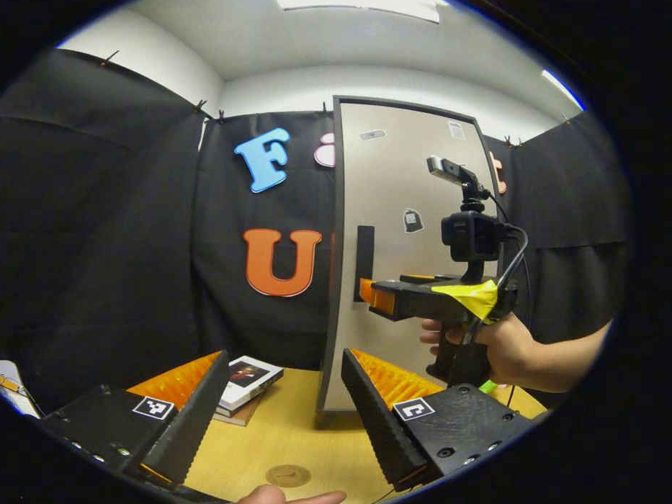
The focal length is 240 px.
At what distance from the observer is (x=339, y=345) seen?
1.339ft

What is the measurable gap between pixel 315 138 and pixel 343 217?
2.389 ft

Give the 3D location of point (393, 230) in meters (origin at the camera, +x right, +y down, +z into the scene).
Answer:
(0.108, -0.046, 0.418)

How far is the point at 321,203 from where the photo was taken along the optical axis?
0.90 meters

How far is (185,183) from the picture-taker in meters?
0.78

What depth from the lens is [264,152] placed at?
0.90 meters

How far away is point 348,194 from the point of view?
16.35 inches

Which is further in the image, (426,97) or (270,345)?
(426,97)

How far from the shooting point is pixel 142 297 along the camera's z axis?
60.1 cm

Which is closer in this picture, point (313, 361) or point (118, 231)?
point (118, 231)

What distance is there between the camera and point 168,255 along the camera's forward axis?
0.72 m

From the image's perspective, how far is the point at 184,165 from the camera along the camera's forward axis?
0.75m

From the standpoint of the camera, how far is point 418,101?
0.97 meters

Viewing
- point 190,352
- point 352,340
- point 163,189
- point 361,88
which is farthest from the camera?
point 361,88

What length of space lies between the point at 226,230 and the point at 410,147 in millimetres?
762

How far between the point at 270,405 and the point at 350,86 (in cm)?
166.6

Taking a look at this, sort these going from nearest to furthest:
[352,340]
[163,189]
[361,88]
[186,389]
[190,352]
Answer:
[186,389], [352,340], [163,189], [190,352], [361,88]

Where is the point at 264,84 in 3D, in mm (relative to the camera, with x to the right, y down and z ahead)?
(-352, -1126, 966)

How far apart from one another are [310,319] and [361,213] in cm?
58.6

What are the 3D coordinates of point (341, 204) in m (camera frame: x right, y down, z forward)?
(0.011, -0.097, 0.410)

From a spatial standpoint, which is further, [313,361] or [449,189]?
[313,361]

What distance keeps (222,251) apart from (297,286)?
0.35m

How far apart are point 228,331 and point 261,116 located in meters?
1.17
